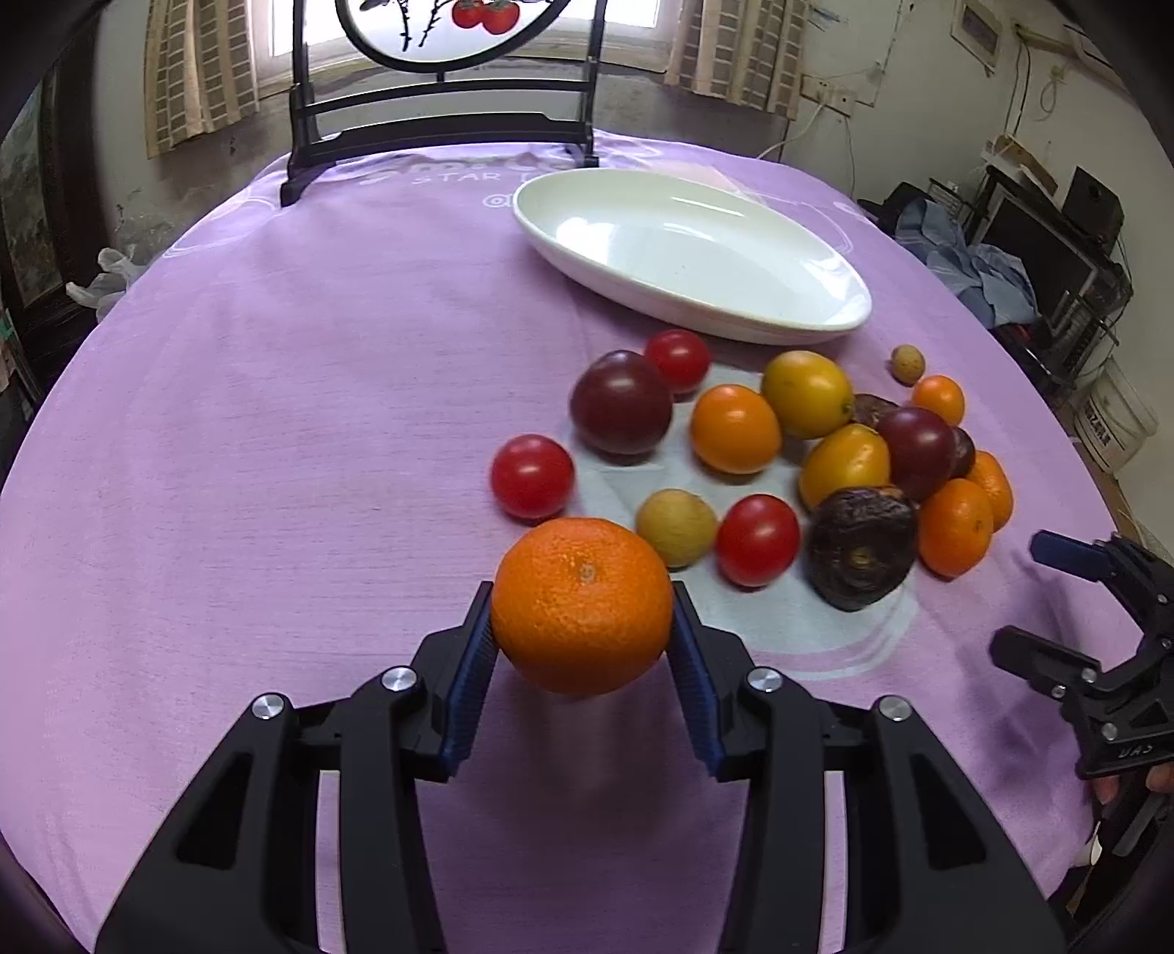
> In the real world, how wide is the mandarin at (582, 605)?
Maybe 0.042 meters.
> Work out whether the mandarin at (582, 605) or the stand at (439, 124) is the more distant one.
The stand is more distant.
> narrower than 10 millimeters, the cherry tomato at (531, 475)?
No
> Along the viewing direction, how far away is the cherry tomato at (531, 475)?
The cherry tomato at (531, 475) sits about 0.140 meters away.
